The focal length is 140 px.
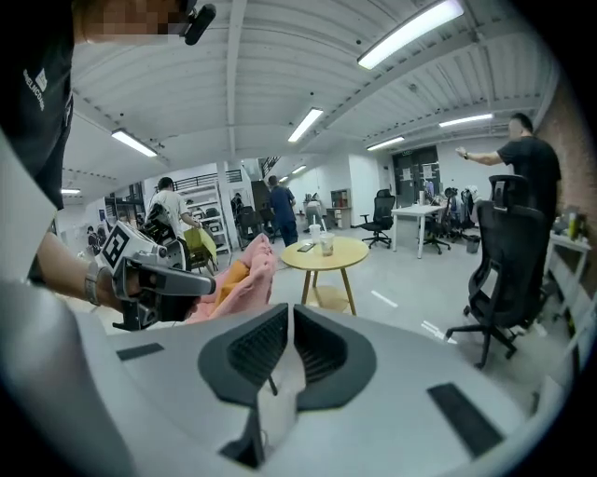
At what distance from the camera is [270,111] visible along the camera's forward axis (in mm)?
2082

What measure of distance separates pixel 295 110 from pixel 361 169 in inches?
114.28

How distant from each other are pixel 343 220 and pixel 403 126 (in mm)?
3294

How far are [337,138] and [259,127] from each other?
228.8 cm

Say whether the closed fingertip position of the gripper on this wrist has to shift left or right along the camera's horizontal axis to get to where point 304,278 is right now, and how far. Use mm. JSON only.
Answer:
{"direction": "right", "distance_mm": 168}

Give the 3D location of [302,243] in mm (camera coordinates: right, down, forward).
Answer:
(77, 40, 1118)

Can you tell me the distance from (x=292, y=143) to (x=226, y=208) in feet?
8.798

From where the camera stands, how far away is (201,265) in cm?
208.0

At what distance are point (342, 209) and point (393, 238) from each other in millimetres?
2293

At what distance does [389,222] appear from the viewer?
7.925ft

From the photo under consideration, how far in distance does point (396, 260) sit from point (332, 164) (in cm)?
377.5

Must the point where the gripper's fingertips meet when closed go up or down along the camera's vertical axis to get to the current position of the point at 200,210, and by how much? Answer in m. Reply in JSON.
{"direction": "up", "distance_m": 0.795}

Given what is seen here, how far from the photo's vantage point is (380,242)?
2819 mm

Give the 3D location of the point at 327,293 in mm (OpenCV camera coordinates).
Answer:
(290, 454, 1112)

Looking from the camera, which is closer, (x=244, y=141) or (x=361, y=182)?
(x=244, y=141)

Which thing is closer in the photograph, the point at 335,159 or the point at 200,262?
the point at 200,262

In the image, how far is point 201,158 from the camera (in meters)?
3.218

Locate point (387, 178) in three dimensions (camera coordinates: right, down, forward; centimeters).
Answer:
(362.2, -231.3, 457.0)

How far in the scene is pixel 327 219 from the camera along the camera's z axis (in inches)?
197.31

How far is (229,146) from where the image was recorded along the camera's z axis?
10.246 ft

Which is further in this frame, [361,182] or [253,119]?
[361,182]

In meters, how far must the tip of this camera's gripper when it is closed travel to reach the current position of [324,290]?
1.150

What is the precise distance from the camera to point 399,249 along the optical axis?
7.555 feet

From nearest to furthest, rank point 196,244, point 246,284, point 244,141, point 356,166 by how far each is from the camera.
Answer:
1. point 246,284
2. point 196,244
3. point 244,141
4. point 356,166

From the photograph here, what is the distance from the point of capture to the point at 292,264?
2.544 ft

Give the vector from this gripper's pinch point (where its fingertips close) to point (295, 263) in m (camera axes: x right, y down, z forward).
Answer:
(0.019, 0.086, 0.679)

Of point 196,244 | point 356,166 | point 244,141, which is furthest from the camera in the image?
point 356,166
